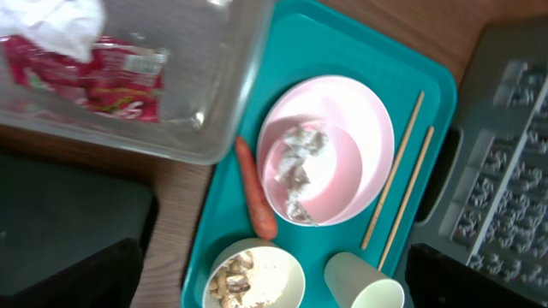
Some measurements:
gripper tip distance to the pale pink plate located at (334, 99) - 10.9 inches
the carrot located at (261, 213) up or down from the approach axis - down
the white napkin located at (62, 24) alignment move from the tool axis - left 6.9 inches and up 2.7 inches
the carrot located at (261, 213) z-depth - 12.5 inches
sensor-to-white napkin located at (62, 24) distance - 9.0 inches
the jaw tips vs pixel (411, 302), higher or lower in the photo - higher
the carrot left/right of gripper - left
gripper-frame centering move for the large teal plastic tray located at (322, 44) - right 2.2 inches and up 1.8 inches
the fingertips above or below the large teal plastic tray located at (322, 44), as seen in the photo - below
